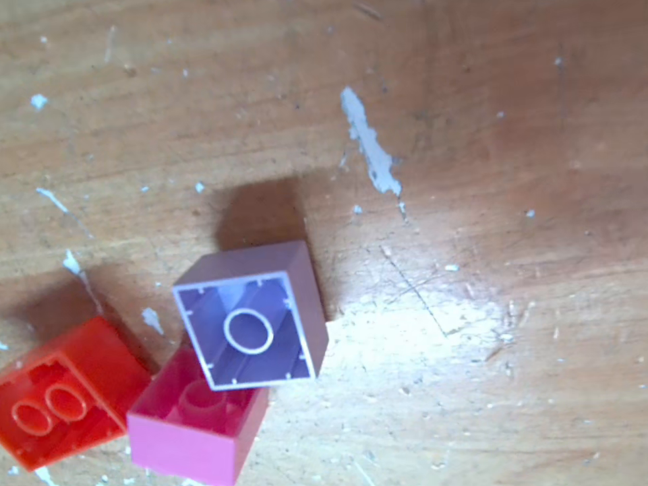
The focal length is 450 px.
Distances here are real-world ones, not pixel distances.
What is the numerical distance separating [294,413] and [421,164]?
3.68 inches

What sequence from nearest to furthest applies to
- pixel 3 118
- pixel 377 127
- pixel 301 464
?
1. pixel 377 127
2. pixel 3 118
3. pixel 301 464

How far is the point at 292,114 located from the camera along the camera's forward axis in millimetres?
123

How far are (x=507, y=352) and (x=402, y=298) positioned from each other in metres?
0.04

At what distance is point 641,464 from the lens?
0.14m

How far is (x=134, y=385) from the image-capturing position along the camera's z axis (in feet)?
0.50

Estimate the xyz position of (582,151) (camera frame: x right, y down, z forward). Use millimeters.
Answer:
(66, -21, 110)

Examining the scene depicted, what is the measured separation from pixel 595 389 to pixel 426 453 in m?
0.06

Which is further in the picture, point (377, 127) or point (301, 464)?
point (301, 464)

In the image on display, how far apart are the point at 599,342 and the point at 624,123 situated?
5.9 centimetres

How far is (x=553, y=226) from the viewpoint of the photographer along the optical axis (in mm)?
117

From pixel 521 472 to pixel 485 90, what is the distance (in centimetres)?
12.1

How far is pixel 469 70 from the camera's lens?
0.360 ft

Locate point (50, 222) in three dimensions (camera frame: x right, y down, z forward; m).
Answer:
(-0.083, -0.005, 0.152)

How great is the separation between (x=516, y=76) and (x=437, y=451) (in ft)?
0.38

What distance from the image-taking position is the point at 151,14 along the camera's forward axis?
122 mm

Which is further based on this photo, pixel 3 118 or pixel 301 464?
pixel 301 464

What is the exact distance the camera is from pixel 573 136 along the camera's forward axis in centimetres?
10.9

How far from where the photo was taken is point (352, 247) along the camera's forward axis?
133 millimetres

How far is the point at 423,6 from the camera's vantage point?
108mm

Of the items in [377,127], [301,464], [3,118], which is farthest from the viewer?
[301,464]

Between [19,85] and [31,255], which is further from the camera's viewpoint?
[31,255]

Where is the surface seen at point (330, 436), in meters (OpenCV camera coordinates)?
(0.003, 0.066, 0.160)
